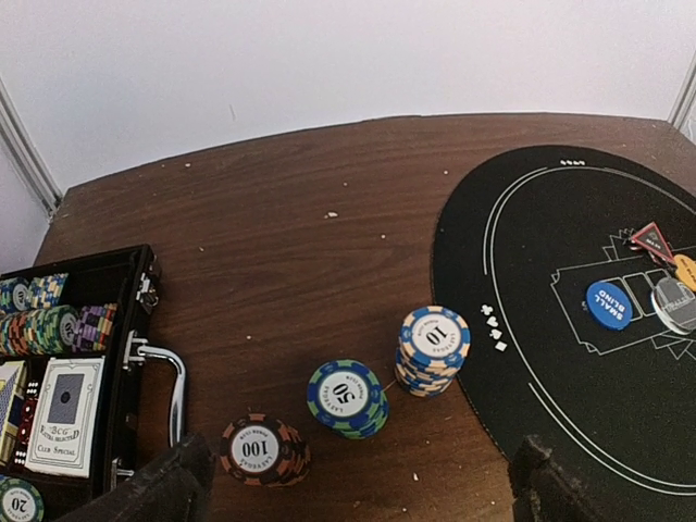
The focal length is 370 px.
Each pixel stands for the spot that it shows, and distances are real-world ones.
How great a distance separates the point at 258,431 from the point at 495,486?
147mm

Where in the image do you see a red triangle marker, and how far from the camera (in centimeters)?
(653, 239), 30.2 centimeters

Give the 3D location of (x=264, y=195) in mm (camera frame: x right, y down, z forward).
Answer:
(-96, -79, 365)

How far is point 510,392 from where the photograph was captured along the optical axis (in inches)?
8.92

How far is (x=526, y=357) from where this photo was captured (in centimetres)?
24.2

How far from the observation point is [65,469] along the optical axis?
0.534 ft

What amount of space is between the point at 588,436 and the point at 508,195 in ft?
0.815

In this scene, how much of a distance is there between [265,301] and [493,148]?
0.329 meters

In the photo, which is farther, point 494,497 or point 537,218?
point 537,218

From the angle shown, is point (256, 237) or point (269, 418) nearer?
point (269, 418)

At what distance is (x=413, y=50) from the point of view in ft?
1.326

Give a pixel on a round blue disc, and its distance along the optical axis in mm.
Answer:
[610,305], 264 mm

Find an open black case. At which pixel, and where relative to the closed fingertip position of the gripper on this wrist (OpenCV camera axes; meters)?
(136, 315), offset (-0.169, -0.019, 0.150)

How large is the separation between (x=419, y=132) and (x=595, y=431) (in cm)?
38.6

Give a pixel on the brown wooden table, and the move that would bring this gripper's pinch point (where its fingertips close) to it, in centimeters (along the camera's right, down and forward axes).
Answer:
[273,219], offset (-8.1, -10.3, 24.9)

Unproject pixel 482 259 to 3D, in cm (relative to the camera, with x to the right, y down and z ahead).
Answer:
(10.7, -1.1, 30.2)

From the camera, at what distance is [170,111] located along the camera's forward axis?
1.307ft

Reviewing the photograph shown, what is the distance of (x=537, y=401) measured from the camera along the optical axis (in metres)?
0.220

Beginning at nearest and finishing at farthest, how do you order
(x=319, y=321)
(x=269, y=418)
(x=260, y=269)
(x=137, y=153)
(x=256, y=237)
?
1. (x=269, y=418)
2. (x=319, y=321)
3. (x=260, y=269)
4. (x=256, y=237)
5. (x=137, y=153)

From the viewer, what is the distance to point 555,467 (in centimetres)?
7.0

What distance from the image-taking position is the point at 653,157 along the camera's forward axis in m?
0.434
